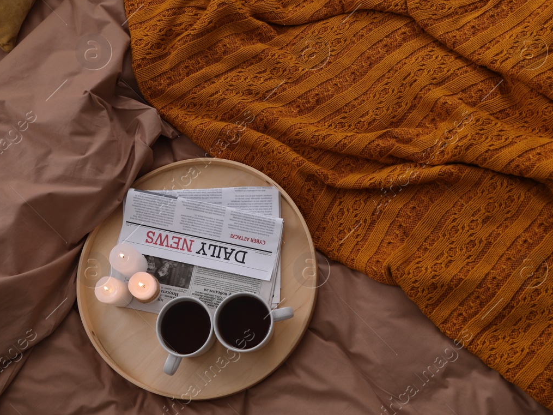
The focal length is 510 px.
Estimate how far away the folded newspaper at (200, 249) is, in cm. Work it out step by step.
Opposite edges: (118, 241), (281, 241)
Actual span ~ 34.4 cm
Apparent span = 281 - 118 = 163 px
Depth = focal length * actual span / apparent span = 510 * 34.4 / 163 = 107.6 cm
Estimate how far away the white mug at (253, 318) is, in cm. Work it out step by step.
Opposite edges: (213, 316), (293, 316)
Actual span ~ 14.7 cm
Apparent span = 293 - 213 = 80 px
Depth = focal length * actual span / apparent span = 510 * 14.7 / 80 = 93.7 cm
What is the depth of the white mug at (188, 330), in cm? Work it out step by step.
Opposite edges: (174, 297), (174, 374)
Actual span ~ 14.1 cm
Apparent span = 374 - 297 = 77 px
Depth = focal length * actual span / apparent span = 510 * 14.1 / 77 = 93.4 cm
